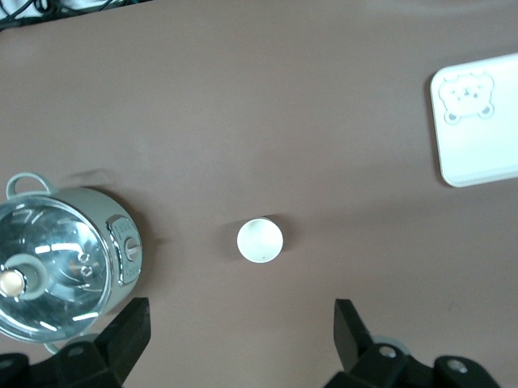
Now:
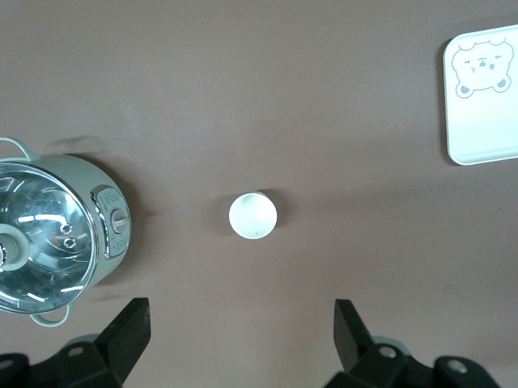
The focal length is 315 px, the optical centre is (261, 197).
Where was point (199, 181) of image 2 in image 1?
[207, 209]
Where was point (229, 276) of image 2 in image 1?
[237, 301]
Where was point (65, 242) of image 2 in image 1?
[83, 271]
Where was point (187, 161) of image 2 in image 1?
[195, 190]
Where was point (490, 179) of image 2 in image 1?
[483, 199]
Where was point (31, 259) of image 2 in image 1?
[46, 290]
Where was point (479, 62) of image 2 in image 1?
[463, 92]
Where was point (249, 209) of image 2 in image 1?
[256, 234]
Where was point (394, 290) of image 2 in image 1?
[399, 310]
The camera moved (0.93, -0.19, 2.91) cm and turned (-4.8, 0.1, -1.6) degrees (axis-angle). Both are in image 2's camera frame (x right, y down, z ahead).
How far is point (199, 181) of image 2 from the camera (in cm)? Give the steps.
In image 1: (207, 209)
Lens distortion: small
Corrected for the turn = (207, 209) rotated by (4.8, -0.1, 1.6) degrees = (206, 181)
Disparity in x = 206 - 199 = 7 px, too small to triangulate
Estimated depth ~ 58.6 cm
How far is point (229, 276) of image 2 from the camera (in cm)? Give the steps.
In image 1: (237, 301)
Lens distortion: small
Corrected for the turn = (237, 301) rotated by (4.8, -0.1, 1.6) degrees = (235, 272)
Disparity in x = 235 - 229 = 6 px, too small to triangulate
Estimated depth ~ 61.7 cm
